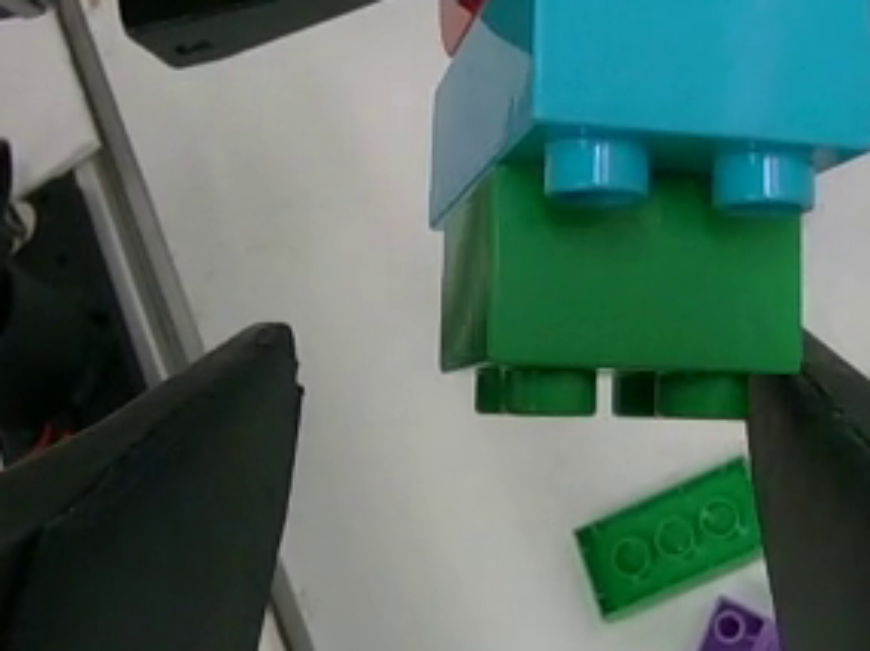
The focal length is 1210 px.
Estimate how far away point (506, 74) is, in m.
0.11
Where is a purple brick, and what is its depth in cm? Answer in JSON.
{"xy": [734, 622], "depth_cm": 36.6}
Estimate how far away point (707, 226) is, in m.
0.12
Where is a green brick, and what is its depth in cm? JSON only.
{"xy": [682, 536], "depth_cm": 39.4}
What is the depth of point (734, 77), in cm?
10.7
